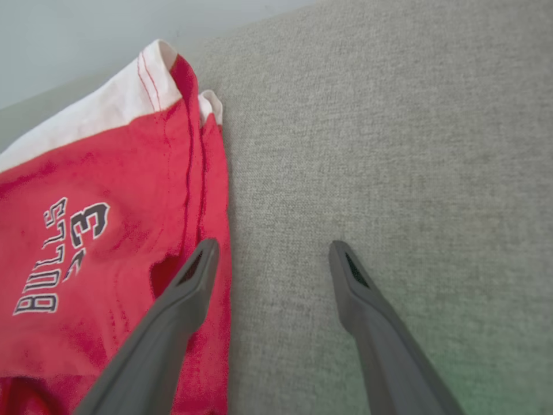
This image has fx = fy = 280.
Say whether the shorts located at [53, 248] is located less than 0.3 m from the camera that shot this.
yes

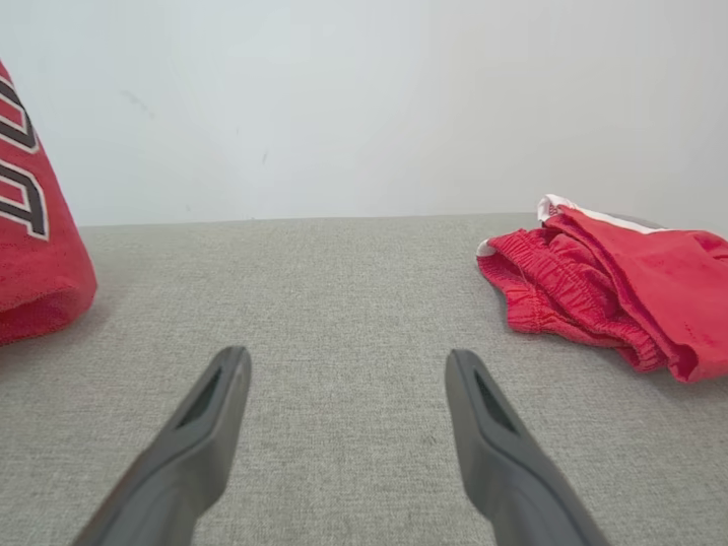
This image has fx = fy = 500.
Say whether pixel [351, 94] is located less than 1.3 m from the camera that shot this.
yes

